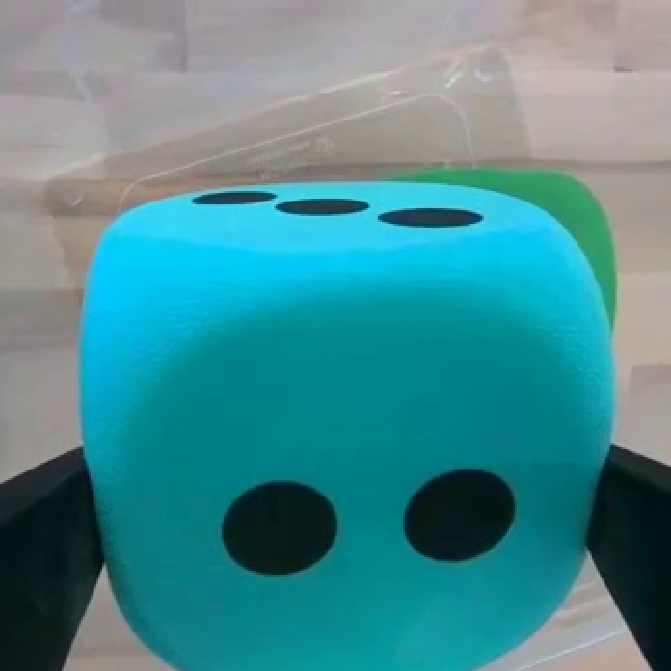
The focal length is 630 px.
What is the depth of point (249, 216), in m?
0.10
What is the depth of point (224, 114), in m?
0.26
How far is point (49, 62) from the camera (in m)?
0.25
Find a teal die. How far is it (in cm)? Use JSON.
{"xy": [348, 378], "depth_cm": 8.2}
